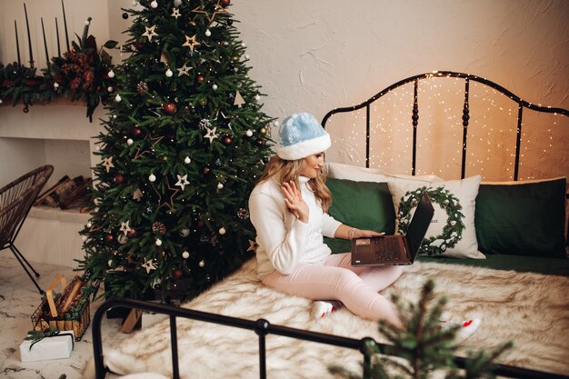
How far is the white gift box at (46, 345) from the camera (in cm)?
237.9
